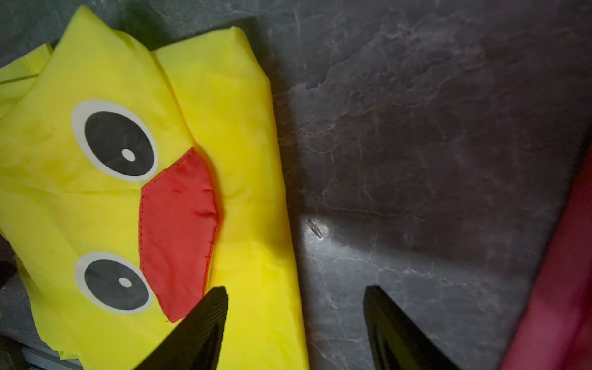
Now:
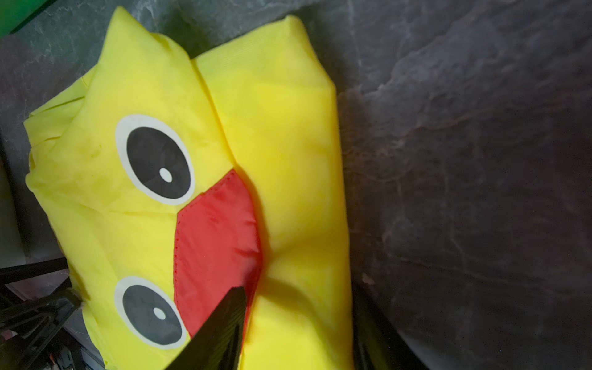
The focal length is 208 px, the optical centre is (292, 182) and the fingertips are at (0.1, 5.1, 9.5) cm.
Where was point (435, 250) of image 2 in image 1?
[355, 199]
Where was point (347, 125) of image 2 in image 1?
[296, 112]
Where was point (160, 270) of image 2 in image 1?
[125, 242]
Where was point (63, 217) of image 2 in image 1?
[7, 201]
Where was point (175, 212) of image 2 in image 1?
[139, 187]
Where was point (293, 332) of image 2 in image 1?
[248, 271]
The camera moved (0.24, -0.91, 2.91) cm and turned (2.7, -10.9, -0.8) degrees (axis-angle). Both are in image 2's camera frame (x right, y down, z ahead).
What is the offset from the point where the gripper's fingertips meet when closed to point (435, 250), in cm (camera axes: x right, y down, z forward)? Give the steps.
Same point in image 1: (355, 199)
Lens distortion: small, but non-square pixels can throw off triangulation
Estimated depth: about 8.0 cm
Right of the camera: about 5.5 cm
Down from the camera: about 2.4 cm
Offset = (right, down, depth) - fingertips = (5.5, 2.4, 8.0) - (0.1, 5.1, 9.5) = (5.4, -2.7, -1.5) cm
Between the fingers? no
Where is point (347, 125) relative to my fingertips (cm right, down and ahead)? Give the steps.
Same point in image 1: (296, 112)
Lens distortion: small
Corrected for the turn = (296, 112) rotated by (-2.7, 10.9, 0.8) degrees = (337, 122)
Parallax in x = 337 - 347 = -10 px
Pixels from centre = 337 - 292 = 45 px
Depth = (focal length * move right - pixels from centre * move ahead) / parallax = (208 * 0.24 - 45 * 2.91) / (-10) = (49.92 - 130.95) / (-10) = -81.03 / (-10) = 8.1 cm
Right of the camera = (x - centre x) * depth / focal length = (347 - 292) * 8.1 / 208 = 2.1 cm
Down from the camera = (y - centre y) * depth / focal length = (125 - 182) * 8.1 / 208 = -2.2 cm
Offset = (right, down, depth) - fingertips = (2.1, -2.2, 8.1) - (0.1, 5.1, 9.5) = (2.0, -7.3, -1.4) cm
Between the fingers? no
